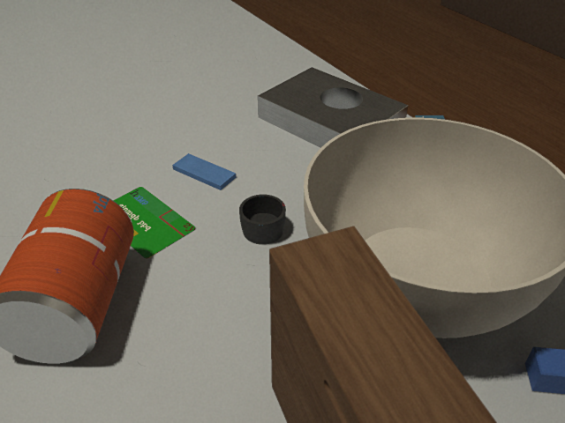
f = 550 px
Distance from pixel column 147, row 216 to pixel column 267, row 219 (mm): 109
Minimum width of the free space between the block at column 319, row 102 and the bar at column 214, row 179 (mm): 97
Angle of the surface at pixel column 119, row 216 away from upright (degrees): 30
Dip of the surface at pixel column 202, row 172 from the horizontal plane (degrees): 1
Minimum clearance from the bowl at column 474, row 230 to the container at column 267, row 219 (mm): 38
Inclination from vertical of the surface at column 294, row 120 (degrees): 0
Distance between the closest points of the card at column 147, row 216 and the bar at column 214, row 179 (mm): 39
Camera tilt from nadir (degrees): 49
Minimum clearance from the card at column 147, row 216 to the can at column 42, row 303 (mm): 14
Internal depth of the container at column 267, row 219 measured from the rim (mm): 19
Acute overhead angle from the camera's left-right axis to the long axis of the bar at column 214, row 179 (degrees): 34
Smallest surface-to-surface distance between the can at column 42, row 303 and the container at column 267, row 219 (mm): 88
